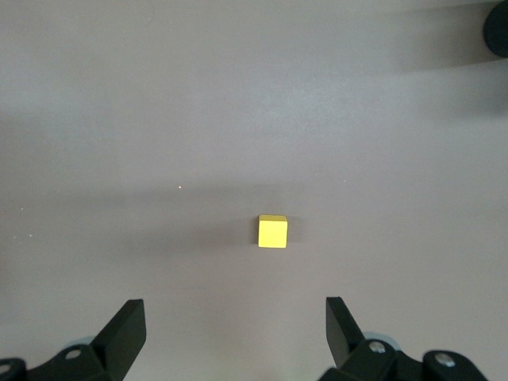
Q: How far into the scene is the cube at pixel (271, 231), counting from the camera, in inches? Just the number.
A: 21.3
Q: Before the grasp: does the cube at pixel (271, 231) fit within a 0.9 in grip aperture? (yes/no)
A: no
